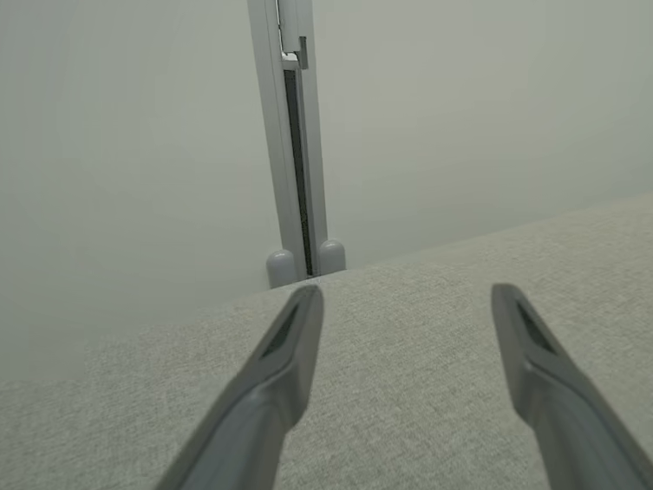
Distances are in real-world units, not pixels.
The vector from point column 77, row 302 to point column 181, row 12 has a length of 35 cm.
A string stretched from point column 133, row 385 to point column 329, row 47 would measure 45 cm.
The camera sees point column 156, row 285 at a depth of 58 cm.
